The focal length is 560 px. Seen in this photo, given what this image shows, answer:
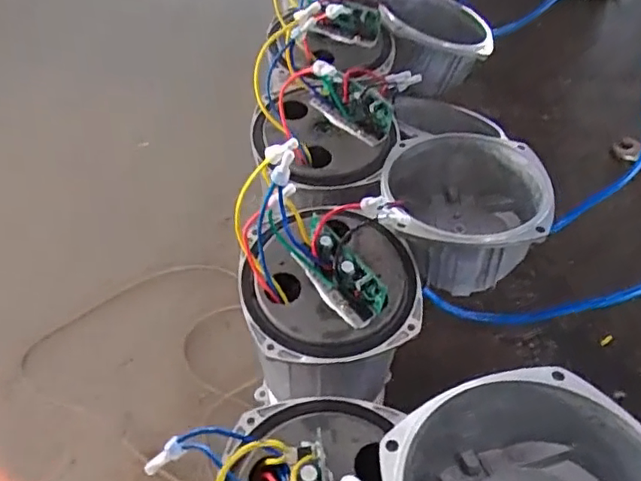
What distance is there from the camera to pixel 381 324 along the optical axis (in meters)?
0.401

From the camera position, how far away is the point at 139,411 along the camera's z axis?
1444 mm

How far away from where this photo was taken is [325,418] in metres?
0.361

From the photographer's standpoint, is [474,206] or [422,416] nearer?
[422,416]

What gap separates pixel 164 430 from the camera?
1417 millimetres

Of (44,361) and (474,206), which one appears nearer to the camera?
(474,206)

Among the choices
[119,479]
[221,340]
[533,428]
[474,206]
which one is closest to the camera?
[533,428]

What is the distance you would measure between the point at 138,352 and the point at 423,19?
1.180 metres

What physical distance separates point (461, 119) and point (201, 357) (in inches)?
42.99

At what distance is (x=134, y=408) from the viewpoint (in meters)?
1.449

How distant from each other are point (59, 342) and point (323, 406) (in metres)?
1.431

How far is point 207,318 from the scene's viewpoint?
1586mm

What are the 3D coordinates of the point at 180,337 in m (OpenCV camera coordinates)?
(-0.390, 0.271, 1.565)

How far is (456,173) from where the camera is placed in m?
0.529

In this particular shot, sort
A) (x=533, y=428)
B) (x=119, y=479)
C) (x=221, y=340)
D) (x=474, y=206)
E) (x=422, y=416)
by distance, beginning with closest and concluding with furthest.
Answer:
1. (x=422, y=416)
2. (x=533, y=428)
3. (x=474, y=206)
4. (x=119, y=479)
5. (x=221, y=340)

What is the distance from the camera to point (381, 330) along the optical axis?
15.70 inches

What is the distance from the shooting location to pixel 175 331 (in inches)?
62.09

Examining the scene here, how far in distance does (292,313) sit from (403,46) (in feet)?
1.130

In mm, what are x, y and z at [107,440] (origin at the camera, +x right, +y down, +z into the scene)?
(-527, 496, 1396)

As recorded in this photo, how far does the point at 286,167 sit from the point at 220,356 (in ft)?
4.060

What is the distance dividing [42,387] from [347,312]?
136.5 cm

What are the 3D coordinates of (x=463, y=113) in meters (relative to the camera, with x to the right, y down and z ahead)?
(0.167, -0.149, 0.659)

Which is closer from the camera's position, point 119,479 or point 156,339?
point 119,479
